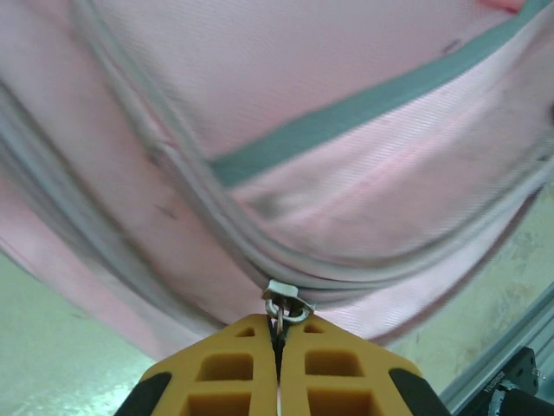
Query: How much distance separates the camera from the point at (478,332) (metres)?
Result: 0.418 m or so.
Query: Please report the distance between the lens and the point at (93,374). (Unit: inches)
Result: It's roughly 7.8 in from the lens.
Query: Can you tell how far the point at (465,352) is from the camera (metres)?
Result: The point at (465,352) sits about 0.404 m away.
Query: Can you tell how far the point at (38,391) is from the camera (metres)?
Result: The depth is 0.184 m.
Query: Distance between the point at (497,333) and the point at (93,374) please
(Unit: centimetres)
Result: Looks like 47.4 cm.
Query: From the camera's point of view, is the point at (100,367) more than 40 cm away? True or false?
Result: False
